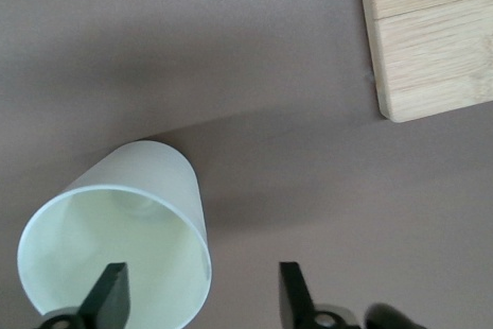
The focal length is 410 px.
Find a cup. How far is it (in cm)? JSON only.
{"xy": [134, 210], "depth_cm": 24.1}
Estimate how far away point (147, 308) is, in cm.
18.8
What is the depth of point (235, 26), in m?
0.213
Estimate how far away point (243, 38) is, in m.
0.215
